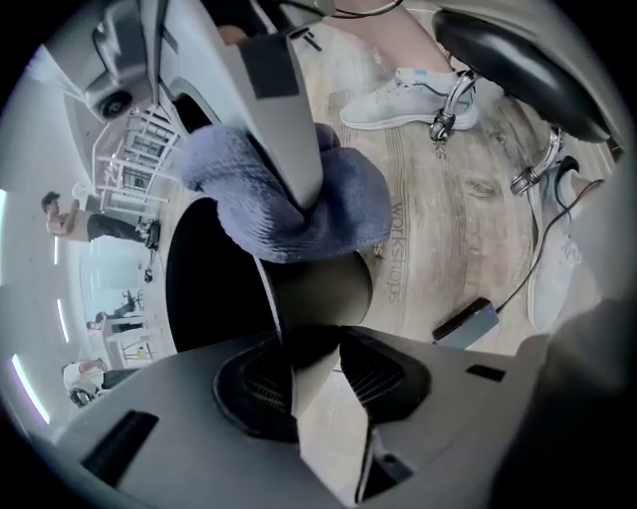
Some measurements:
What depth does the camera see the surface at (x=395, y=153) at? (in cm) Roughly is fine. It's about 27 cm away.
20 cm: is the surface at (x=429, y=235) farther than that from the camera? Yes.
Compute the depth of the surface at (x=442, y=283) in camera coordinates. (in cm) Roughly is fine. 22 cm or so.
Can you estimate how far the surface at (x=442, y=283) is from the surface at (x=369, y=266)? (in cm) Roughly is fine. 14 cm or so.
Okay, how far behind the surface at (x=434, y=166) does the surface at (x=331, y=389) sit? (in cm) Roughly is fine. The surface at (x=331, y=389) sits 6 cm further back.
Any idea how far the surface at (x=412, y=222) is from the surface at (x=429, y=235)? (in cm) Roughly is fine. roughly 4 cm
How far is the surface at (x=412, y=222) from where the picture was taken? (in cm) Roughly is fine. That's 25 cm.
